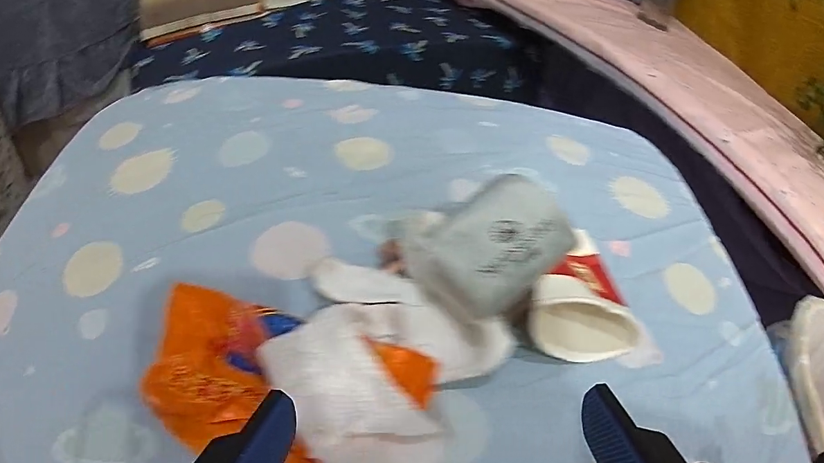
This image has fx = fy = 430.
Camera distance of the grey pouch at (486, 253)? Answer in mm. Approximately 207mm.
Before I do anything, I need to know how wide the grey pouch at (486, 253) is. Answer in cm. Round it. 6cm, roughly.
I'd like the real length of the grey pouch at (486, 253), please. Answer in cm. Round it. Approximately 9cm.
